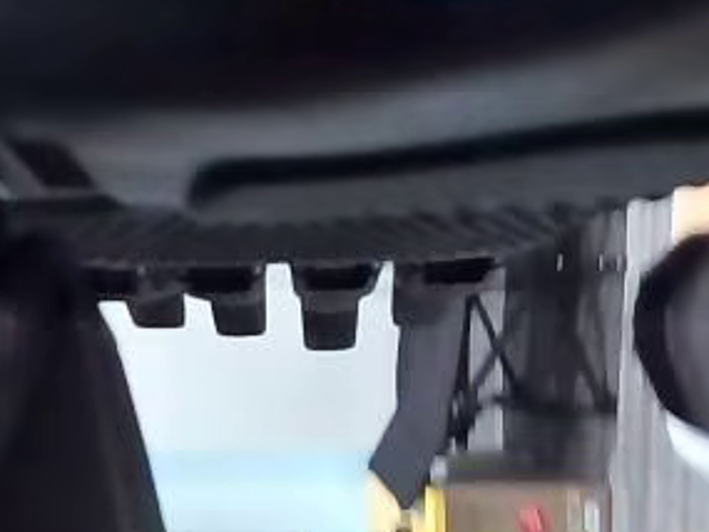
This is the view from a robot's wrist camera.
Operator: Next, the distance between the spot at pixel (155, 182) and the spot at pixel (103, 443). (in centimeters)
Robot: 2.4 cm
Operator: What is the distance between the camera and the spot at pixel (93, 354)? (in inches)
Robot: 2.5 in
